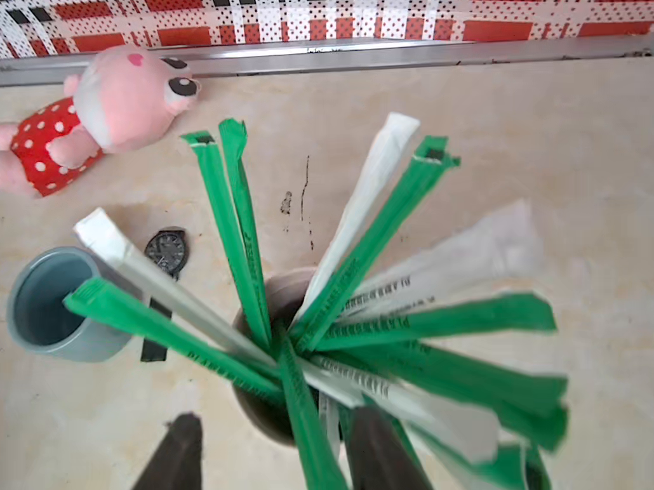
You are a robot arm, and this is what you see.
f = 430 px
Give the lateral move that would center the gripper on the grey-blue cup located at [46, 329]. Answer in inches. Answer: 7.4 in left
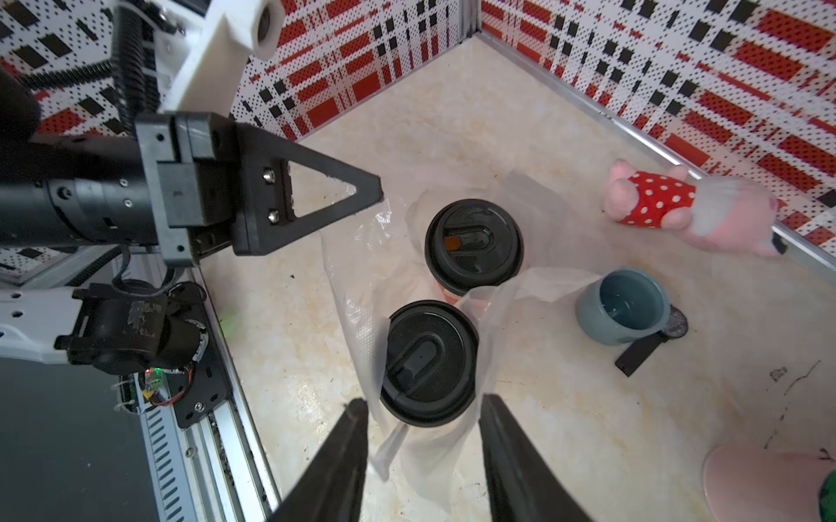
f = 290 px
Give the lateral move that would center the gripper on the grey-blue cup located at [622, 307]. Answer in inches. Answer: 10.2 in right
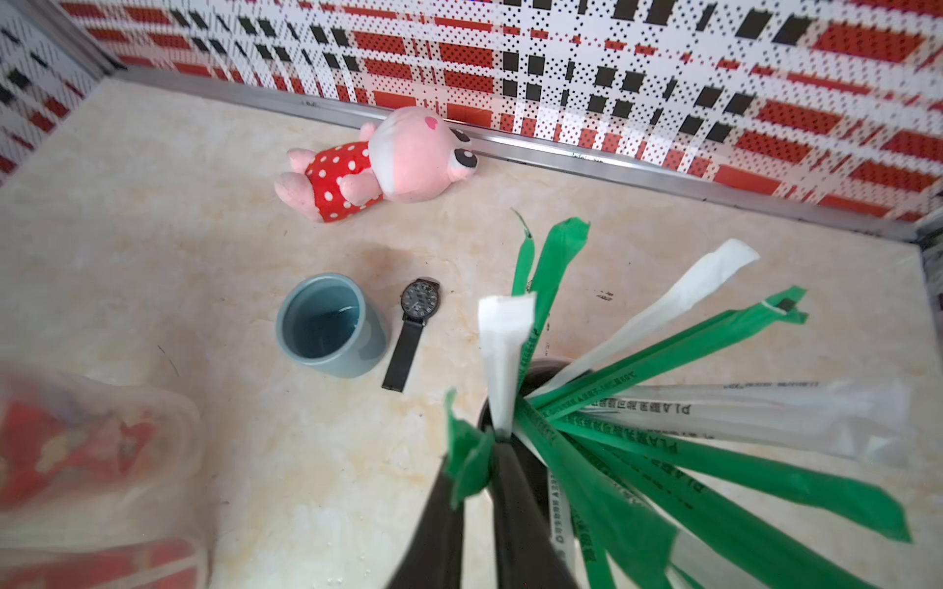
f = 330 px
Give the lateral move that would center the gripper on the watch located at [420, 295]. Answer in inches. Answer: 2.3 in left
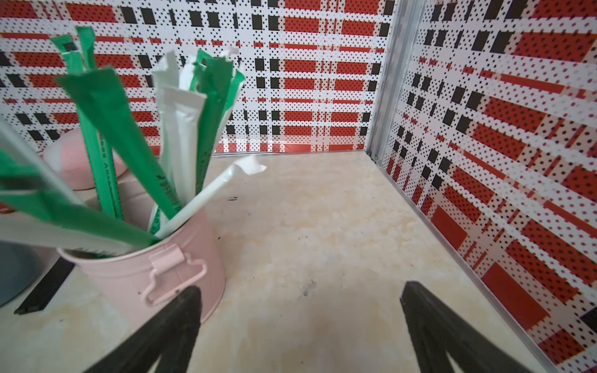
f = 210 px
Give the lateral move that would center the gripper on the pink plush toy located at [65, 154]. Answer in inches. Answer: 13.8 in left
